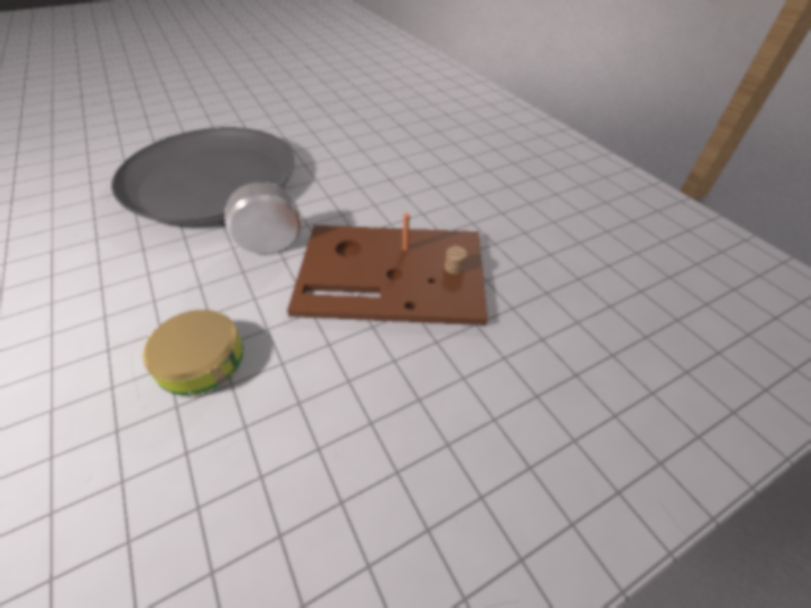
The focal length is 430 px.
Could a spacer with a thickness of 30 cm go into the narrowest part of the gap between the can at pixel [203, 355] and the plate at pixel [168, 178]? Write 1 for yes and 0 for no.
0
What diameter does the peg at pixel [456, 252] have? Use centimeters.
Approximately 2 cm
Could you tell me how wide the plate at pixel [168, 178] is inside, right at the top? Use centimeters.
Approximately 25 cm
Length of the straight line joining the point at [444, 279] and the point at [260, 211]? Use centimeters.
Approximately 23 cm
